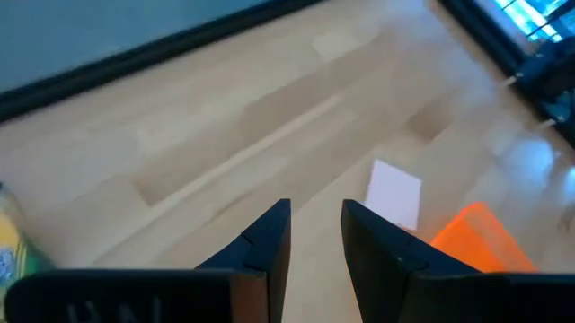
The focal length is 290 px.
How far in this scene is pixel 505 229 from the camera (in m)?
0.427

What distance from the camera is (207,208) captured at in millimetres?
311

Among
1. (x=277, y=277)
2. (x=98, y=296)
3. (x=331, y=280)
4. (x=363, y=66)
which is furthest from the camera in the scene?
(x=363, y=66)

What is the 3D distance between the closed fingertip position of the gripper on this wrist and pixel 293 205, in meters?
0.234

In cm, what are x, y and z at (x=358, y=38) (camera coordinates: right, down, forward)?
(11.4, -21.0, 48.2)

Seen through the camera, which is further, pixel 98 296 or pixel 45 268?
pixel 45 268

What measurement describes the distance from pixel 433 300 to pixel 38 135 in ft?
1.202

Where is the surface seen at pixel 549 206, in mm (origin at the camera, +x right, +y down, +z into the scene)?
(427, 70, 474)

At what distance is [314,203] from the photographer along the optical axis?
351 mm

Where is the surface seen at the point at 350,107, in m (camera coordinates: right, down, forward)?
(0.088, -0.083, 0.422)

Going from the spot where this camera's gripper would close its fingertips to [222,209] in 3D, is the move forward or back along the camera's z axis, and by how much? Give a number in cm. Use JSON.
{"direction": "forward", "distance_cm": 20.6}

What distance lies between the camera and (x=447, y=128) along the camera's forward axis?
46.7cm

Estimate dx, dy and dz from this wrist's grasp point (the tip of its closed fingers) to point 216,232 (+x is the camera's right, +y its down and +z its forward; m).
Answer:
(-0.087, 0.053, 0.196)

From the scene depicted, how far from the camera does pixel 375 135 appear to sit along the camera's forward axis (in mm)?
418

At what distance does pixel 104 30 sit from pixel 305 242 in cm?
34.8

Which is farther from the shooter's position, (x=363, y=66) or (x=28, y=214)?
(x=363, y=66)

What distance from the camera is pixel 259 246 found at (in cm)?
6.9

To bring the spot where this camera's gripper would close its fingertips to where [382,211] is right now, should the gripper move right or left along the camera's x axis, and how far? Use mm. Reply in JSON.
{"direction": "right", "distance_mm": 107}

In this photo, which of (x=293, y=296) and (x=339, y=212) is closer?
(x=293, y=296)

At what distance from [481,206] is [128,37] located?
0.514 metres

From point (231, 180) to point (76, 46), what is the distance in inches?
9.23

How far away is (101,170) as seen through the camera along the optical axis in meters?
0.293

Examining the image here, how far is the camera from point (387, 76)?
0.469m

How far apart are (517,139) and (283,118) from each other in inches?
17.08

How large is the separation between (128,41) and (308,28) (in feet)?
0.842

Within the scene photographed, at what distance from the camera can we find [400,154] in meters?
0.418

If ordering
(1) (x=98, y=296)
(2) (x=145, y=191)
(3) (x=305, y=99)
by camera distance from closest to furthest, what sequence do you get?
(1) (x=98, y=296) < (2) (x=145, y=191) < (3) (x=305, y=99)
